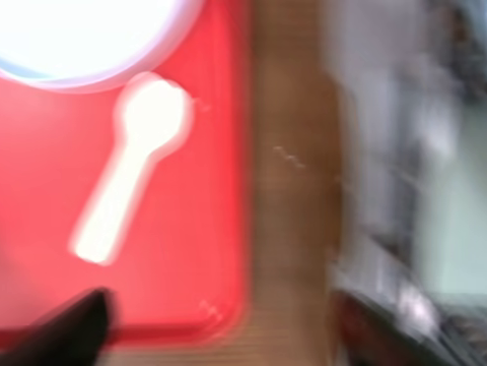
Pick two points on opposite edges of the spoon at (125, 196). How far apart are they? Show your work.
Physical span ≈ 16.0 cm
Opposite edges: (103, 264), (165, 80)
Apparent span = √((165 − 103)² + (264 − 80)²) = 194 px
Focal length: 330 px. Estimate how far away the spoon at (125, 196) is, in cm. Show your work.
Depth = focal length × physical span ÷ apparent span = 330 × 16.0 ÷ 194 = 27.2 cm
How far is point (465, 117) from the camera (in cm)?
23.7
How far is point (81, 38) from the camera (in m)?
0.224
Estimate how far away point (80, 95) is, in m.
0.240
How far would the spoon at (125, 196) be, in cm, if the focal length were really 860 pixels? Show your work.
Depth = focal length × physical span ÷ apparent span = 860 × 16.0 ÷ 194 = 70.9 cm
